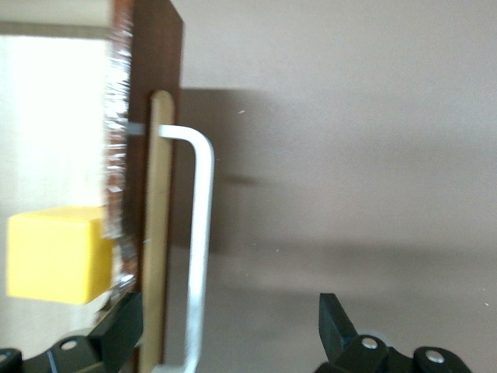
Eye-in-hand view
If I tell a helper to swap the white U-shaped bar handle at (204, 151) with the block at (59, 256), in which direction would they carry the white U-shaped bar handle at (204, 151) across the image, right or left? left
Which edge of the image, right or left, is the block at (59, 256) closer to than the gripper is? left
